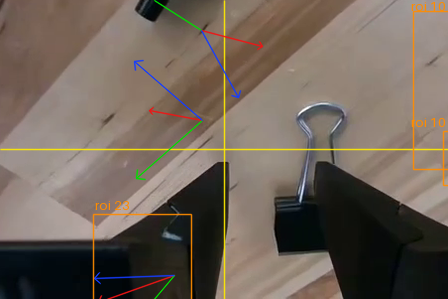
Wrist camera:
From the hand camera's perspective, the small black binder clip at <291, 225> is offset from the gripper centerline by 20 mm down.
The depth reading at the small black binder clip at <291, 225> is 118 mm.
